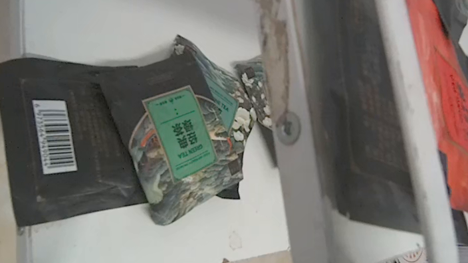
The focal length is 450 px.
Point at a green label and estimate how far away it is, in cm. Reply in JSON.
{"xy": [174, 113], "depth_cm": 27.3}
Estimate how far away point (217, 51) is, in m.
0.331
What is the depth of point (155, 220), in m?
0.257
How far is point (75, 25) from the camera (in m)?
0.252
